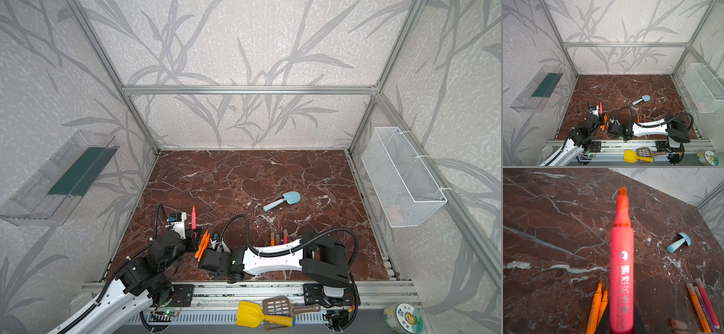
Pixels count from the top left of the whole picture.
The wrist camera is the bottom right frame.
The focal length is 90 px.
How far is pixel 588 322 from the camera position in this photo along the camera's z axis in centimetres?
16.9

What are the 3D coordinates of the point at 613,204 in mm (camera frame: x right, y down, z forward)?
(2, -160, 346)

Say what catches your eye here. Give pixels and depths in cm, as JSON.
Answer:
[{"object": "red-pink marker pen", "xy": [621, 268], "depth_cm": 5.6}]

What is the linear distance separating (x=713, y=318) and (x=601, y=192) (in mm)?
530

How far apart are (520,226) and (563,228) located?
7.8cm

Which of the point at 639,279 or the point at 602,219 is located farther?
the point at 602,219

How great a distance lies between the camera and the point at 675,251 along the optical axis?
0.346 meters

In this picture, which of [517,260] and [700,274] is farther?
[700,274]

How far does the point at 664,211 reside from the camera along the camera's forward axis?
0.457 m

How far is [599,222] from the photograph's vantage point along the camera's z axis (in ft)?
0.948

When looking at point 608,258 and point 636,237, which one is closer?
point 608,258

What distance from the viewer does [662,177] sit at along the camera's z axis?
0.527 meters

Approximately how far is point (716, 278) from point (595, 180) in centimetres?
63.0

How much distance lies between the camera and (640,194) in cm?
44.7

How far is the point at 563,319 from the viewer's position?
16.8cm

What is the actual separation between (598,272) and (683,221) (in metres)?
0.531

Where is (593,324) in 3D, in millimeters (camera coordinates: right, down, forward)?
(-35, 119, 166)

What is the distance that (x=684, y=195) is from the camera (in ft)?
2.047
